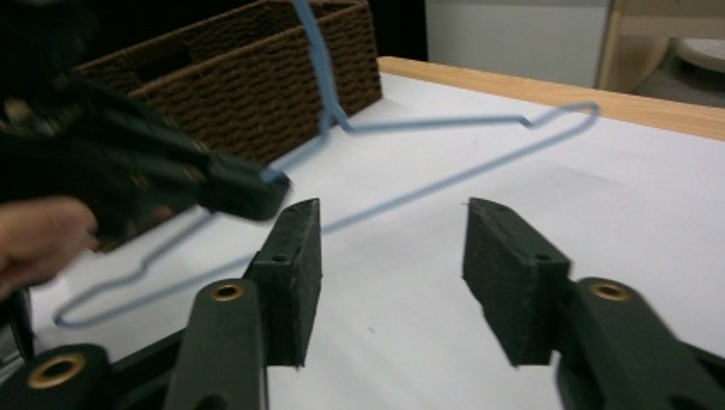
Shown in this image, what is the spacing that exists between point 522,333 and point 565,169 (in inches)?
10.86

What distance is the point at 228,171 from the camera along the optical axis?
174 millimetres

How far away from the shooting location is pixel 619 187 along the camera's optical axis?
0.280m

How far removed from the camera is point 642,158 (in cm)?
29.9

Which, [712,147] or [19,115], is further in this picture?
[712,147]

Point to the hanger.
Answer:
[462,176]

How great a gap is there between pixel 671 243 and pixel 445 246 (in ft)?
0.459

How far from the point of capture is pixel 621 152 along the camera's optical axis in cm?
30.9

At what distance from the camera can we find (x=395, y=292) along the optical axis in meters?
0.250

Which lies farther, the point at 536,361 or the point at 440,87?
the point at 440,87

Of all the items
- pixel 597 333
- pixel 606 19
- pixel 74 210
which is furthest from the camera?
pixel 606 19

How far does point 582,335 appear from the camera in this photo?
63 millimetres

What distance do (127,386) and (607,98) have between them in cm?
49.4

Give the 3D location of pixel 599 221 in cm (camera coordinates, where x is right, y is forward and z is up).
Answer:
(16.7, 25.9, -1.2)

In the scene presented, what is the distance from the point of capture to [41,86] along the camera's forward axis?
15.9cm

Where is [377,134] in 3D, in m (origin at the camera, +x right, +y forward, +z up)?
(0.017, 0.425, 0.081)

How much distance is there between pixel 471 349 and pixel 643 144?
24.2 cm

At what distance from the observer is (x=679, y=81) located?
144.4cm
